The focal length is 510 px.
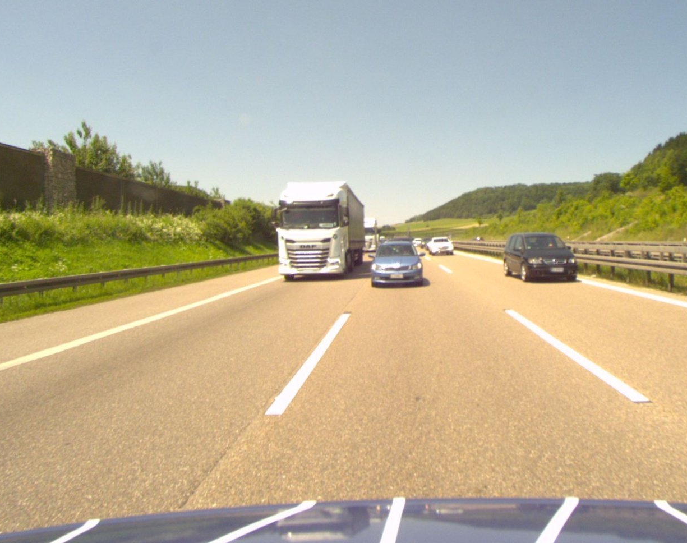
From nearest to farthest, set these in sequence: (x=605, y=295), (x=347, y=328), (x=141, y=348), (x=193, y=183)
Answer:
(x=141, y=348) < (x=347, y=328) < (x=605, y=295) < (x=193, y=183)

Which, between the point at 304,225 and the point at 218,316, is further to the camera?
the point at 304,225

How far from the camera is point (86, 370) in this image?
7.46m

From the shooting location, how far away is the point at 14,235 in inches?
744

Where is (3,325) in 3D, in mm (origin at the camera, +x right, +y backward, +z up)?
(-6966, -11612, -1076)

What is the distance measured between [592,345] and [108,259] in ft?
68.6

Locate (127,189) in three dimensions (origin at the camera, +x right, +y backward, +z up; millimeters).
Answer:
(-12694, -32091, 4997)

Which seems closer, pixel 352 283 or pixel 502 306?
pixel 502 306

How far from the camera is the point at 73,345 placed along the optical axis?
9431 millimetres

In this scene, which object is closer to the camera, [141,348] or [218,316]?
[141,348]

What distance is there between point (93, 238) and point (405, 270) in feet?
49.7

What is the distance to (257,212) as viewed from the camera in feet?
160

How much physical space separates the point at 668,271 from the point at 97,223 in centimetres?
2306

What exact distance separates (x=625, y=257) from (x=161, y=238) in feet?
77.5

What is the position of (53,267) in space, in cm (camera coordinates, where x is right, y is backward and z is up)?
(-993, -1916, 19)

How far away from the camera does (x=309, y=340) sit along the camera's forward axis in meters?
8.69

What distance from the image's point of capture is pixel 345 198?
69.2 feet

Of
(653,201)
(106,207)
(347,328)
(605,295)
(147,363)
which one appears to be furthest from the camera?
(653,201)

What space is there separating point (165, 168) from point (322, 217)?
88.4 feet

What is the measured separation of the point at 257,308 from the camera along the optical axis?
1317 cm

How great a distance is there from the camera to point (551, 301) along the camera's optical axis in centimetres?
1210

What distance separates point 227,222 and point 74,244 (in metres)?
18.6

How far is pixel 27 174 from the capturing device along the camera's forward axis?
23.5 m
